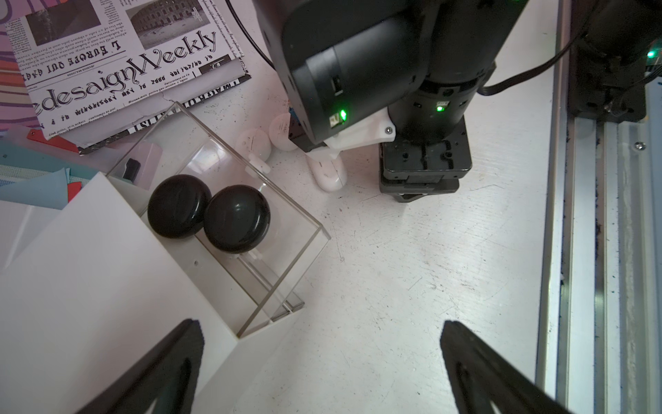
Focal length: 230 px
Input: The gripper should point straight at the newspaper at column 102, row 53. How far must it move in each in-plane direction?
1) right 30.1 cm; up 11.4 cm
2) right 30.1 cm; down 11.4 cm
3) left 30.1 cm; down 11.4 cm
4) left 30.1 cm; up 11.4 cm
Output: 4)
Input: Tool tip moves 60 cm along its heading. Still short of the newspaper at column 102, row 53 afterwards?
1) No
2) Yes
Output: 1)
